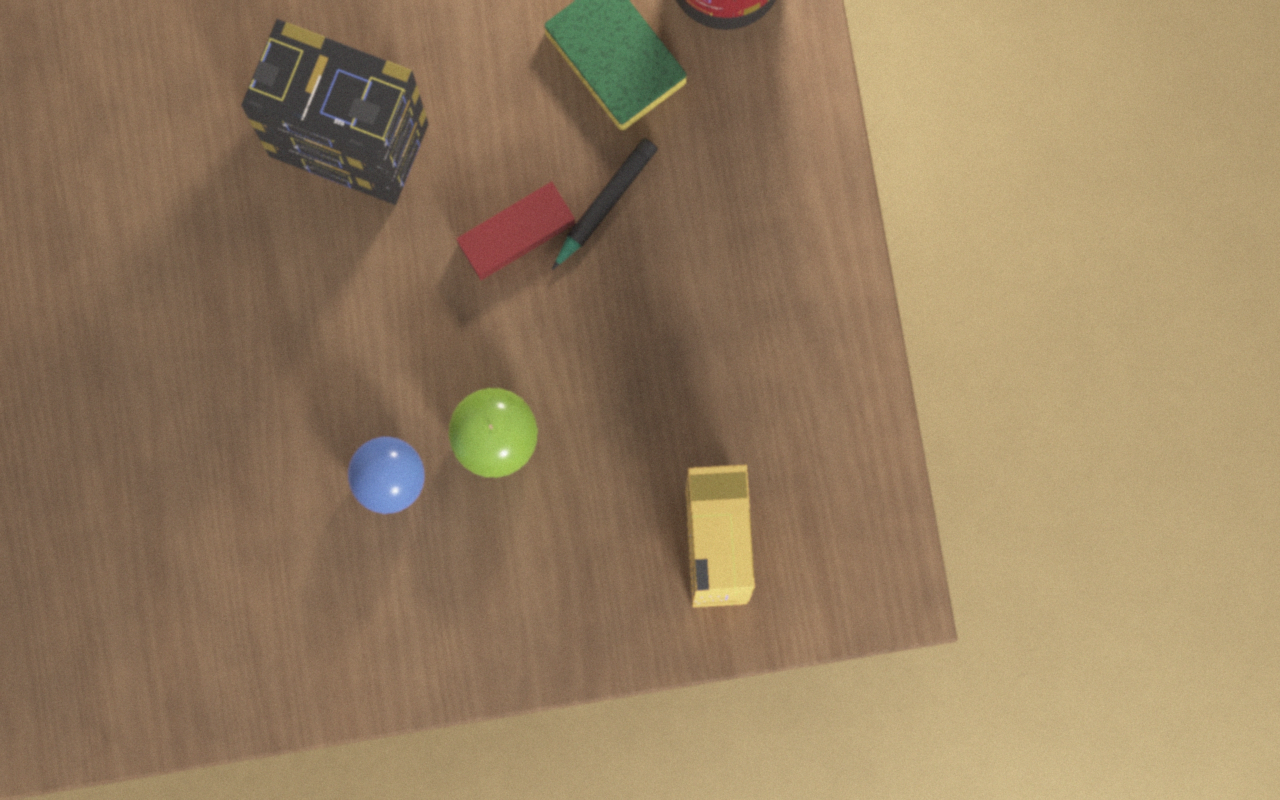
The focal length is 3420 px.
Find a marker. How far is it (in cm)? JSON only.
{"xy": [607, 199], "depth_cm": 258.3}
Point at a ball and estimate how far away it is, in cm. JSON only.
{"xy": [386, 475], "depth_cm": 251.4}
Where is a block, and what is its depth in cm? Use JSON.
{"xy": [516, 230], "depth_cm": 257.1}
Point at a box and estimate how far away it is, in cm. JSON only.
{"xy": [336, 111], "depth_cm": 241.7}
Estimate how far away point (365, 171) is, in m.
2.49
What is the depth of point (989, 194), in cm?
336.3
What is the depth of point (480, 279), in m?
2.58
